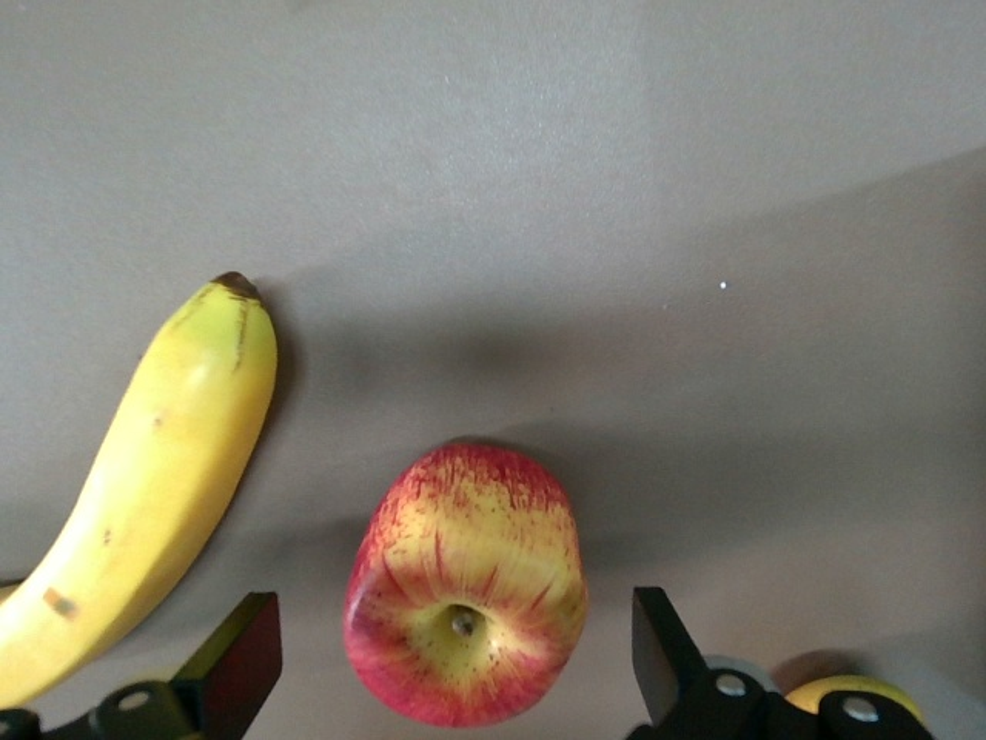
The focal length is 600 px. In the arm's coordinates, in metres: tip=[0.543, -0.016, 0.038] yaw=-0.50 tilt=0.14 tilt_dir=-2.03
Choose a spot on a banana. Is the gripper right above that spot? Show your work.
Banana: pixel (182, 432)
Going straight down, the gripper lands at: (460, 602)
Gap right in the image ~ -0.076 m
Gap up in the image ~ 0.046 m
Image right, in the arm's axes = (cos(yaw), sin(yaw)) = (cos(-0.50), sin(-0.50)) = (0.878, -0.479)
Image up, in the arm's axes = (-sin(yaw), cos(yaw)) = (0.479, 0.878)
Move = gap right * image right + gap up * image up = -0.076 * (0.878, -0.479) + 0.046 * (0.479, 0.878) = (-0.045, 0.077) m
Goal = tip + move = (0.543, -0.016) + (-0.045, 0.077) = (0.498, 0.061) m
Length of the move = sqrt((-0.045)**2 + 0.077**2) = 0.089 m
Lined up (within 0.02 m)? 0.089 >= 0.02, so no
